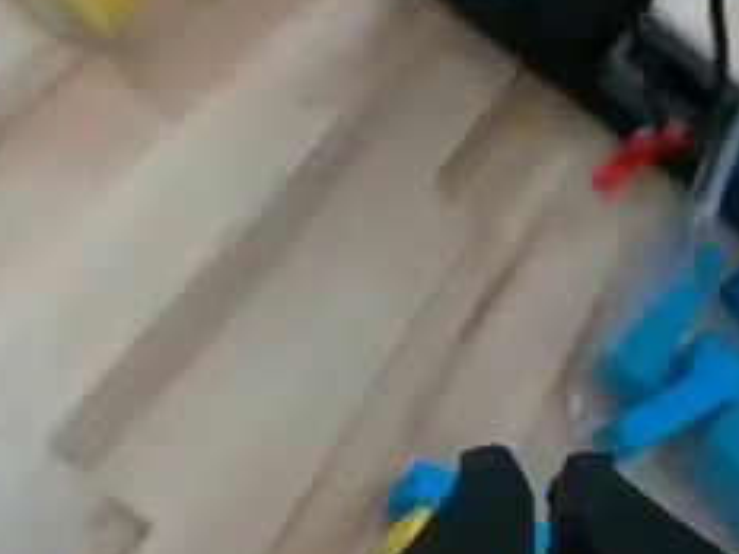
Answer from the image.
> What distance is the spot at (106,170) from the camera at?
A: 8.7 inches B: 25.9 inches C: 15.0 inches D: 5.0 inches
C
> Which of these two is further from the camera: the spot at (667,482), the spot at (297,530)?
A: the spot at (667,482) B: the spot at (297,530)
A
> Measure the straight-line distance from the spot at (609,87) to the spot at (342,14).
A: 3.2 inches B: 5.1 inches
B
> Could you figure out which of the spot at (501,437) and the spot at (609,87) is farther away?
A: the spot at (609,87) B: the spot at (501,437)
A
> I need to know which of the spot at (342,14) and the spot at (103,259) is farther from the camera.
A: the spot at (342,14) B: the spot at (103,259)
A
